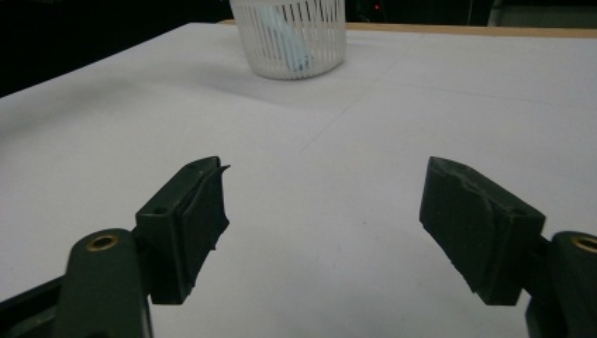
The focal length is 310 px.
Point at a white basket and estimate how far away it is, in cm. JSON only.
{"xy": [293, 31], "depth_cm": 30.7}
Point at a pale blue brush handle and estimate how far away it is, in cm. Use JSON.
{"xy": [293, 49], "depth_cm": 31.8}
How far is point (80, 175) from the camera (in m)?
0.26
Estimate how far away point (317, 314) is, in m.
0.14
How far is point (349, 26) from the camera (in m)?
0.53
